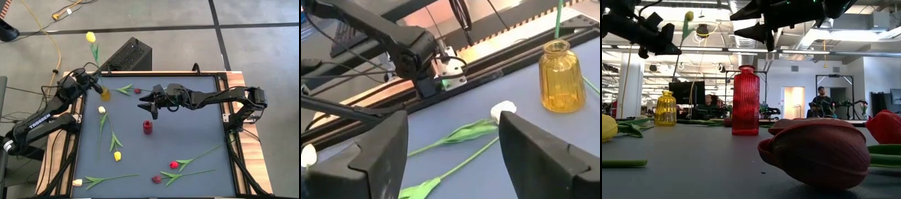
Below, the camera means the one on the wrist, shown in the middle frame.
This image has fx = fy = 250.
What's the sideways correction so the jaws line up with the yellow vase seen at (561, 79)? Right by 178 millimetres.
What forward distance along the gripper's axis separates the fingertips from the yellow vase seen at (561, 79)? 247 millimetres.
